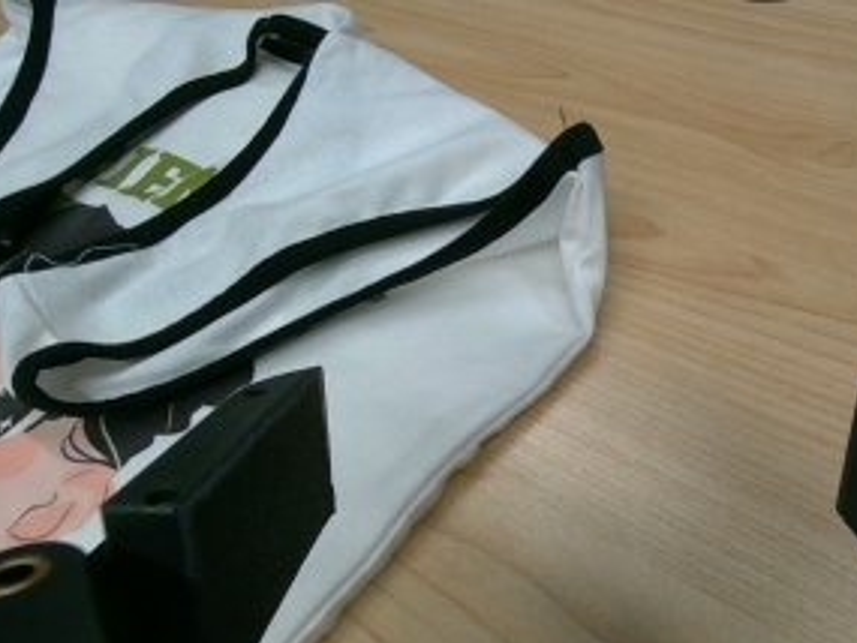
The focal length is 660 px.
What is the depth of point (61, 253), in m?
0.20
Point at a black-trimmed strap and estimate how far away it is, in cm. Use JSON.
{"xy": [506, 208], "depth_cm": 18.1}
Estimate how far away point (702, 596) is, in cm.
14.0
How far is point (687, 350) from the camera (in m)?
0.18
